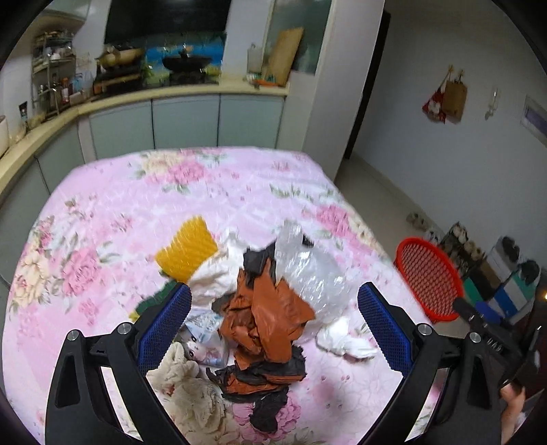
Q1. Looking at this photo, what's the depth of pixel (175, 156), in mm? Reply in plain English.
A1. Close to 416 mm.

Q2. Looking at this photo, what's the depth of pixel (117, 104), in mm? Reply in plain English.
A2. Close to 686 mm.

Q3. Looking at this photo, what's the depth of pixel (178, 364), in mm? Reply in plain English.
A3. Close to 135 mm.

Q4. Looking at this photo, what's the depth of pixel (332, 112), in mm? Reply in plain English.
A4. Close to 944 mm.

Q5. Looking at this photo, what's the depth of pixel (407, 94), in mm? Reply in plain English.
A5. Close to 1460 mm.

